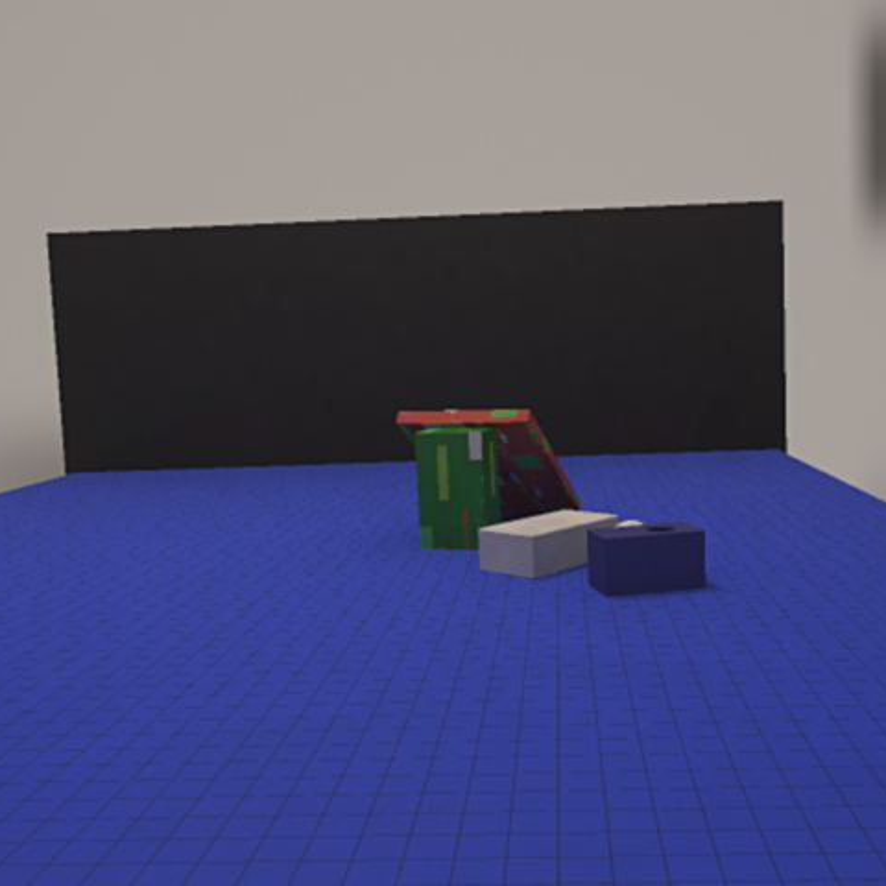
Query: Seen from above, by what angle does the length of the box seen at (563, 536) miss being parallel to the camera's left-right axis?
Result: 44 degrees
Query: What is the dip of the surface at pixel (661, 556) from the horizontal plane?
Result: 90 degrees
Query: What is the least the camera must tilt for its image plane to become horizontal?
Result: 85 degrees
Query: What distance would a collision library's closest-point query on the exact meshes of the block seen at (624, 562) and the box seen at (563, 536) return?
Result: 4.0 centimeters
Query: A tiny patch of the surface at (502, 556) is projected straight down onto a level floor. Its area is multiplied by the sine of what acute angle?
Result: 0 degrees
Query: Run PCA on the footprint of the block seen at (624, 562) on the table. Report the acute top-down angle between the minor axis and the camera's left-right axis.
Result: 81 degrees
